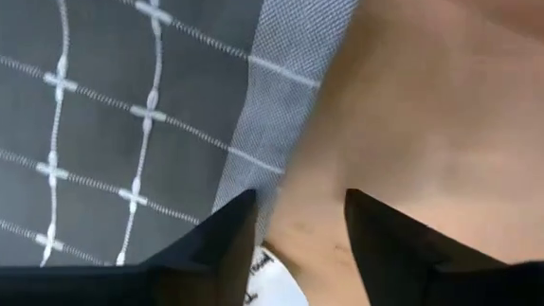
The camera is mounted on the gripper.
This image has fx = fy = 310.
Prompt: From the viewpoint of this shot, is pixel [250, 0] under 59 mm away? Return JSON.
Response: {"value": false}

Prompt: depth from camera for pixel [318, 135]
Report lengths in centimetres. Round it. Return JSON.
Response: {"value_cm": 10}

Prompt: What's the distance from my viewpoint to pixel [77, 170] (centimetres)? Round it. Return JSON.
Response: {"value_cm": 13}

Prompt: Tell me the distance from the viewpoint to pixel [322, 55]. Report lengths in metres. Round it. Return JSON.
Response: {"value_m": 0.10}

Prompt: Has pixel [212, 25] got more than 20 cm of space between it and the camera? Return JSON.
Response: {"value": false}

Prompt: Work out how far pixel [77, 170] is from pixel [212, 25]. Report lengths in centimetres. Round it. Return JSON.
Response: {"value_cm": 8}

